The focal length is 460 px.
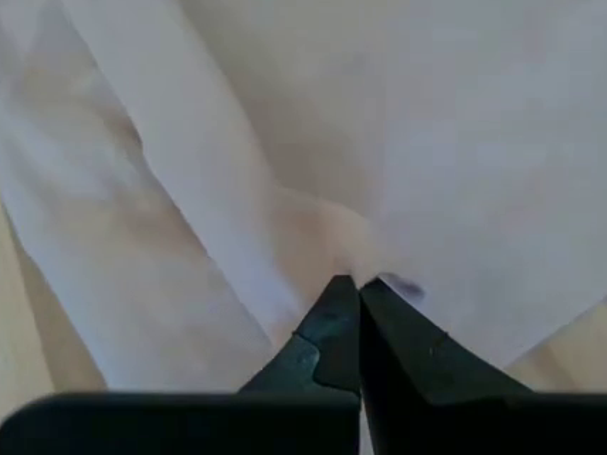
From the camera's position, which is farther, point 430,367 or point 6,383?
point 6,383

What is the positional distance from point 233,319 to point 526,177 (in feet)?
0.390

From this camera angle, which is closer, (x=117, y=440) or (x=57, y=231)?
(x=117, y=440)

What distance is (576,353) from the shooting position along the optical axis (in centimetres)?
15.0

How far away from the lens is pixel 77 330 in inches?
6.22

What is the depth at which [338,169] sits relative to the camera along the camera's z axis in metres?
0.174

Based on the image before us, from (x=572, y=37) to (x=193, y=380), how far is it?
0.199m

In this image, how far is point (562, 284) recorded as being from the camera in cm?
15.7

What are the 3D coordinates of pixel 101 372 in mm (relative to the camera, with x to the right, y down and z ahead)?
(-66, 47, 153)

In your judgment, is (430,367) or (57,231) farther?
(57,231)

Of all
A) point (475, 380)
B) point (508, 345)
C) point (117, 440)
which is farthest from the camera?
point (508, 345)

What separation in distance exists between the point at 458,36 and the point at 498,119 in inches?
1.58

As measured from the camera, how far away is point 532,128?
0.574 feet

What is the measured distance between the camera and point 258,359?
15.2 centimetres

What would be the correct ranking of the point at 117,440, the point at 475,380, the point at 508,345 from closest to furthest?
the point at 117,440 → the point at 475,380 → the point at 508,345

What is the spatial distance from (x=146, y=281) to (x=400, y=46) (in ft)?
0.441

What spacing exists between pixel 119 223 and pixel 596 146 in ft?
0.596

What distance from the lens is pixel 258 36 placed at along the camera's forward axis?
0.627 feet

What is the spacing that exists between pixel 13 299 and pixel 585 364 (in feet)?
0.643

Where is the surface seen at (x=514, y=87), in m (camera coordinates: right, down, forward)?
(0.085, -0.056, 0.180)

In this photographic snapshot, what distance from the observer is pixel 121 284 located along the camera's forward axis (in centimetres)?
16.2

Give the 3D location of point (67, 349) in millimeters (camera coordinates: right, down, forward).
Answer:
(-79, 41, 157)

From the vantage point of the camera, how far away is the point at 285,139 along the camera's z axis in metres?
0.179
